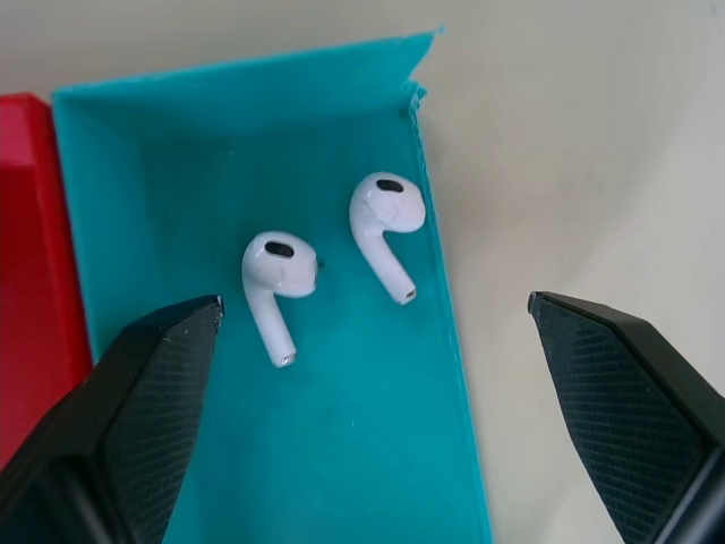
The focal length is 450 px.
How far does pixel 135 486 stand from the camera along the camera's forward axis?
61mm

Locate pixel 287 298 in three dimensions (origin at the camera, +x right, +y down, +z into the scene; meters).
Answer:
(-0.021, 0.008, 0.135)

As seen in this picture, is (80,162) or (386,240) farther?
(386,240)

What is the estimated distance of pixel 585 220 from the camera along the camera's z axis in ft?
0.468

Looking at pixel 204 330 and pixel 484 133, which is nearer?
pixel 204 330

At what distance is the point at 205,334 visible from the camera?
9.0 cm

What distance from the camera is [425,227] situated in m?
0.138

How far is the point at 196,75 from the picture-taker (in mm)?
96

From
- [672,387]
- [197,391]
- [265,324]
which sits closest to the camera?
[672,387]

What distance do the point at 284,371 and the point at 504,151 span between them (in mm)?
96

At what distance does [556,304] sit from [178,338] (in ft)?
0.240

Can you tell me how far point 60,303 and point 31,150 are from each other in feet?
0.113

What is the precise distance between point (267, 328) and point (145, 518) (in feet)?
0.210

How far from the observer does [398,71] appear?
0.370 feet

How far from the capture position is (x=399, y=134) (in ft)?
0.450

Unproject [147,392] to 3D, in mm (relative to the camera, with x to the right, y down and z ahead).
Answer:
(-30, 18, 64)

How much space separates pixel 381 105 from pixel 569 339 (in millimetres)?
85

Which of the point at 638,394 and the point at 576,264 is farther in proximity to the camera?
the point at 576,264

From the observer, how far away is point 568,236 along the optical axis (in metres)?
0.142

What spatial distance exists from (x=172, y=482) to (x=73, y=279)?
0.053 meters

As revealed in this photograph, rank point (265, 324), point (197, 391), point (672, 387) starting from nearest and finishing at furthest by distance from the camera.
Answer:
point (672, 387) < point (197, 391) < point (265, 324)

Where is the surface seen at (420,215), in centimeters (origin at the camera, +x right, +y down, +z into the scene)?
(1.8, -1.5, 12.4)

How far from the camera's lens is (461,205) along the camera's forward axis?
13.8cm
